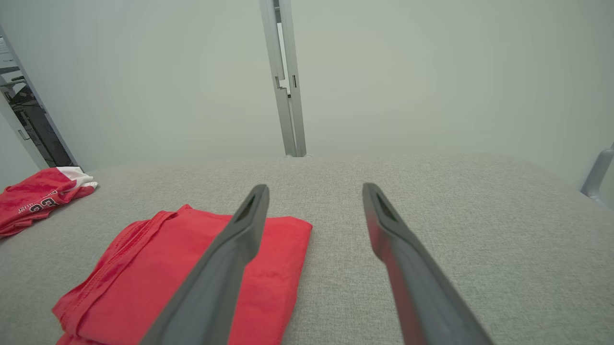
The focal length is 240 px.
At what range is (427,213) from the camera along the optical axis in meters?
0.307

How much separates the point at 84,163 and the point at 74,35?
1.781 feet

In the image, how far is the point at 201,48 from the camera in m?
0.711

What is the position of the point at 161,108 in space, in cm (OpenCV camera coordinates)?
(-51.7, -22.3, 83.1)

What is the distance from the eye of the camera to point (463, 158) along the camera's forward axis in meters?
0.443

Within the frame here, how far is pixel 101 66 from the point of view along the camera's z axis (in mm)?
787

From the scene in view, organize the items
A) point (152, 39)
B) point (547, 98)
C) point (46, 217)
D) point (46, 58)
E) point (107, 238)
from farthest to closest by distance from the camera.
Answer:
point (46, 58) > point (152, 39) > point (547, 98) > point (46, 217) > point (107, 238)

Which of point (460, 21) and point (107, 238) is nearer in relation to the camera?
point (107, 238)

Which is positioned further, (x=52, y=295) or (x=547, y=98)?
(x=547, y=98)

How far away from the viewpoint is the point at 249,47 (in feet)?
2.260

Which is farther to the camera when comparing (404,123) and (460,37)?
(404,123)

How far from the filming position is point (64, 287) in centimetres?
26.4

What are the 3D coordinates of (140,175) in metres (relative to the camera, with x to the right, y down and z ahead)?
(-0.360, 0.009, 0.506)

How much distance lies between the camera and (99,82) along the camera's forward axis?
0.819 metres

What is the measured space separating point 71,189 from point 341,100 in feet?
2.212

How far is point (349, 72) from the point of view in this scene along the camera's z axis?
67.9cm

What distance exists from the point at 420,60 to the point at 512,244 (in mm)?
545

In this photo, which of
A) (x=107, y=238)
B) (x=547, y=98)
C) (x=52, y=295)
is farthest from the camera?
(x=547, y=98)

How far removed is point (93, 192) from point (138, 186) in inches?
3.82

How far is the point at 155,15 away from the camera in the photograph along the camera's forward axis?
0.685 meters

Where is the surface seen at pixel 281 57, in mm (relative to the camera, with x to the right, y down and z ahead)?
(-74, -336, 694)

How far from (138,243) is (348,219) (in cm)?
24.5

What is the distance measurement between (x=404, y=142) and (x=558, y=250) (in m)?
0.542
